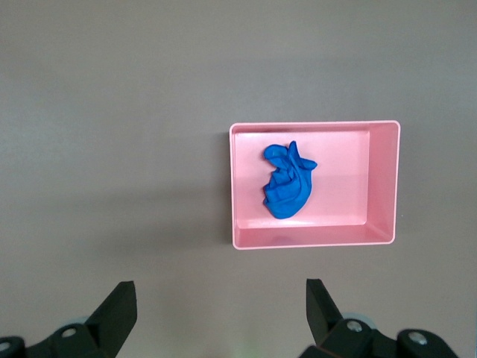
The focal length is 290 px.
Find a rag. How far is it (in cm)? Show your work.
Location: (287, 187)
Edge pixels: (290, 142), (290, 217)
Size in pixels = 217 − 142 = 75 px
Physical size ≈ 16.1 cm
Depth = focal length × physical size ÷ size in pixels = 290 × 16.1 ÷ 75 = 62.3 cm
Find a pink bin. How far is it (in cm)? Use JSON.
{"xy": [384, 187], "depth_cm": 58.5}
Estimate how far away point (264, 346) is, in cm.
69.6
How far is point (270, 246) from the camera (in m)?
0.565
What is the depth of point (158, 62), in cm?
60.0
